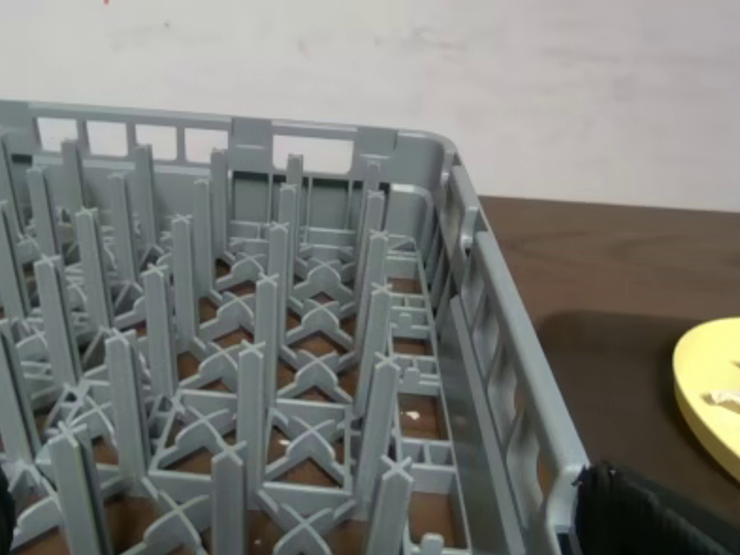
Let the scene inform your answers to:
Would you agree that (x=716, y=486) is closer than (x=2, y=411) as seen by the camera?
No

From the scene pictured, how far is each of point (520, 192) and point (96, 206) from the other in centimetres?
40.9

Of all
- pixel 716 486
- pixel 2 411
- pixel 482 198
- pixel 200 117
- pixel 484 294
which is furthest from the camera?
pixel 482 198

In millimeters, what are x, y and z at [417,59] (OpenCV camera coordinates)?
(41, -198, 564)

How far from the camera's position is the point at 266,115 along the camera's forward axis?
57.9 centimetres

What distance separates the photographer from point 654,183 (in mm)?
646

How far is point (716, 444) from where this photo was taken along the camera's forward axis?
1.106 feet

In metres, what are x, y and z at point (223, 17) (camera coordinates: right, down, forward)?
(-0.131, -0.232, 0.531)

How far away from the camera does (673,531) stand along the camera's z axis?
78 millimetres

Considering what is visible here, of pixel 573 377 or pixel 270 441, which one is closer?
pixel 270 441

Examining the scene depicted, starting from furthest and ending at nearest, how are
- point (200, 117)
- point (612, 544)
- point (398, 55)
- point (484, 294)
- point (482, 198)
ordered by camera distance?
point (482, 198)
point (398, 55)
point (200, 117)
point (484, 294)
point (612, 544)

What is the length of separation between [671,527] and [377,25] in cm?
53.4

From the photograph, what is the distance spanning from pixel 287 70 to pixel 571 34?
0.254 metres

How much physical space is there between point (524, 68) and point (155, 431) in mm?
457

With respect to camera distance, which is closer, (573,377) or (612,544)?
(612,544)

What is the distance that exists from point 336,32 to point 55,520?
45.2cm

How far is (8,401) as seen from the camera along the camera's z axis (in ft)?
0.812

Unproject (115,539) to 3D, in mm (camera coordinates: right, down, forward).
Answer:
(-110, 114, 253)

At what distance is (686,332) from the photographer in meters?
0.421

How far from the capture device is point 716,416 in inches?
14.20

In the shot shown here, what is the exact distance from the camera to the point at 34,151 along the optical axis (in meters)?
0.429

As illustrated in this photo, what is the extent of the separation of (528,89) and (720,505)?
391 millimetres

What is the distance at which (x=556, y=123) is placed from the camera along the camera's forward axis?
0.605 m
